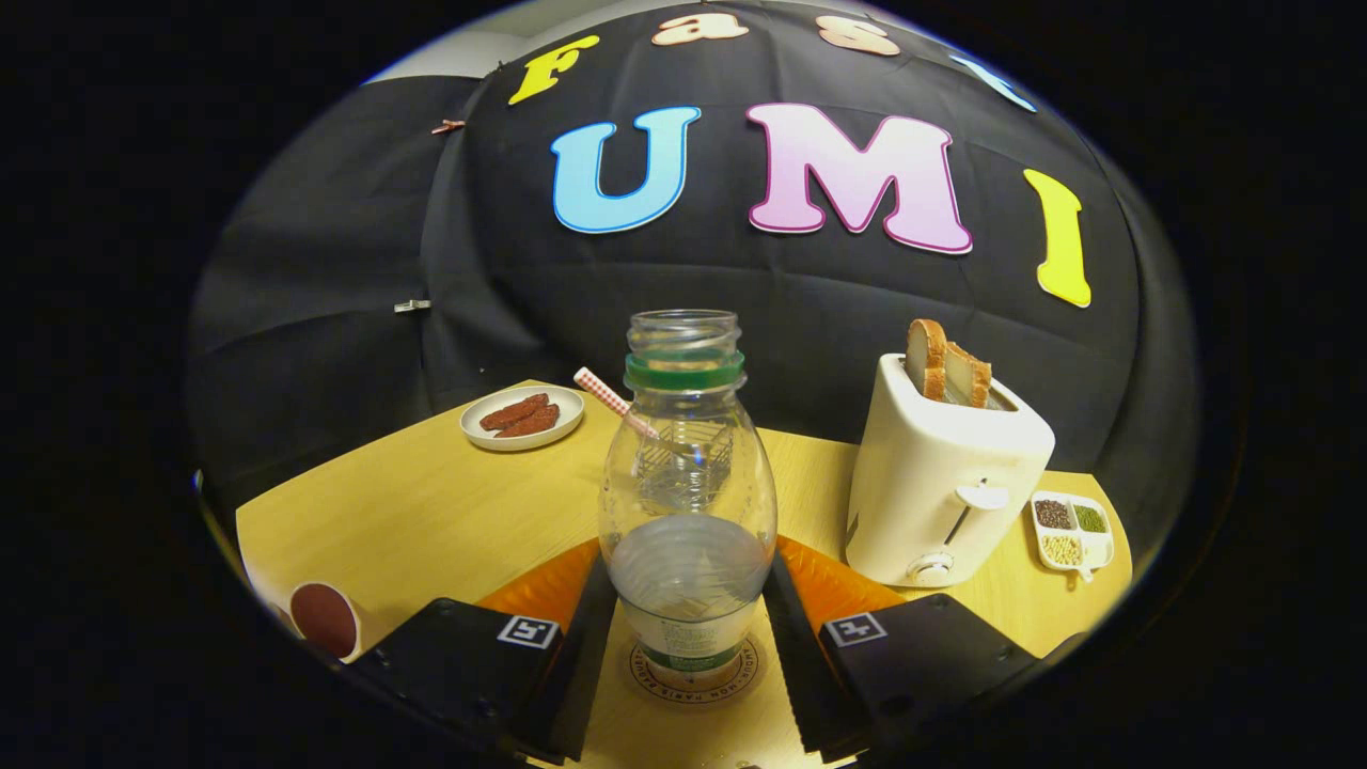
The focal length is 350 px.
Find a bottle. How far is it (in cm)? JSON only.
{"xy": [686, 500], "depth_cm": 9.3}
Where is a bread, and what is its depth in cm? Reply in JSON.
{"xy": [927, 340], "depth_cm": 21.1}
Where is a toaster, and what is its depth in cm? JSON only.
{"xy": [952, 460], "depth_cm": 15.2}
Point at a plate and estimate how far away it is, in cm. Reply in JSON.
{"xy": [567, 398], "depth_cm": 57.3}
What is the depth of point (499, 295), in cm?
77.6
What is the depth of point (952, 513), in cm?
15.8
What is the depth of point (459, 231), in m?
0.748
